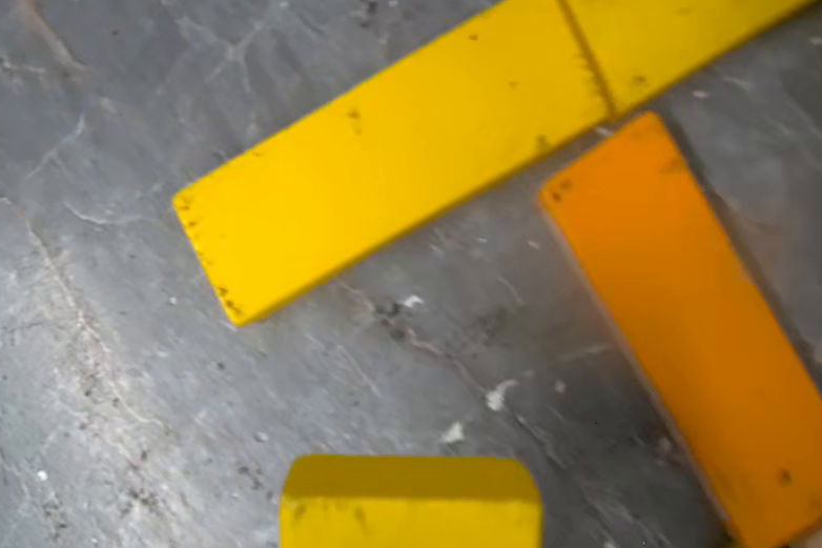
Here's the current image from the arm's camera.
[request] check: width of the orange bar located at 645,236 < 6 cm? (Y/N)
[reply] Y
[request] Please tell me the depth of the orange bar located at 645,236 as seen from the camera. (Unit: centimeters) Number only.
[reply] 14.8
